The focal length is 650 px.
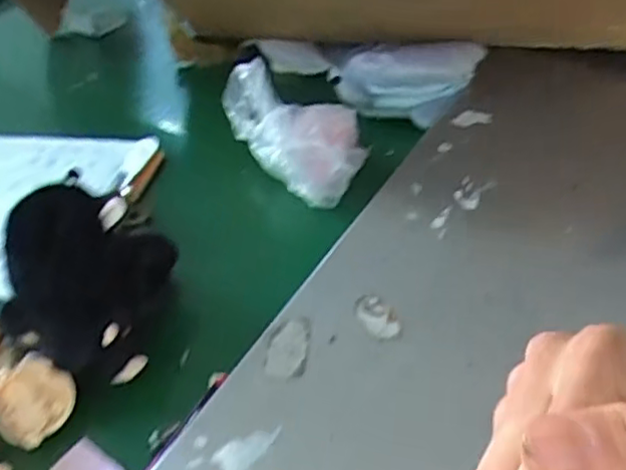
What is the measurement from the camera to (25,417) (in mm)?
411

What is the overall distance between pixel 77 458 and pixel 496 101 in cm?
48.8

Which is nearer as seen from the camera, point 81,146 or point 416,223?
point 416,223

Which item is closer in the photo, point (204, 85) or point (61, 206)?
point (61, 206)

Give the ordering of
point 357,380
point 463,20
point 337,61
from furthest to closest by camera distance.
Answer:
point 337,61
point 463,20
point 357,380

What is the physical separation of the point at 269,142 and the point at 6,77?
1252mm

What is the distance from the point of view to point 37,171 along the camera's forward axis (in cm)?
62.5

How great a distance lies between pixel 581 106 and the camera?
0.644m

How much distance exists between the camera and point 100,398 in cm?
43.3

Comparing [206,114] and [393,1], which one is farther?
[206,114]

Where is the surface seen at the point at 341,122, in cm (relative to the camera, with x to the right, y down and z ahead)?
(2.4, -9.6, 55.0)

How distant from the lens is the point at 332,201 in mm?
536

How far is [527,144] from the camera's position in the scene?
70.8 cm

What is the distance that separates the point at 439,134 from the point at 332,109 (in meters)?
0.097

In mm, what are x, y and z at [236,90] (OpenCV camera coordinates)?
(-68, -128, 577)

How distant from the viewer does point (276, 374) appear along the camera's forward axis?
1.316 ft

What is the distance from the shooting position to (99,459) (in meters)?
0.396

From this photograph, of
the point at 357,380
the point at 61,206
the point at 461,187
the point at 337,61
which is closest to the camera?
the point at 357,380

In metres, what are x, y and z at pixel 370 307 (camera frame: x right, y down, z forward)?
(0.038, 0.048, 0.433)

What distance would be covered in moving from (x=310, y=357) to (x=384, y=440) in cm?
7.5

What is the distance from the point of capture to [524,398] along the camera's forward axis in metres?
0.209

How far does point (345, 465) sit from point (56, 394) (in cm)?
19.9

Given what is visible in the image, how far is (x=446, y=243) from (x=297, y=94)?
0.359 m
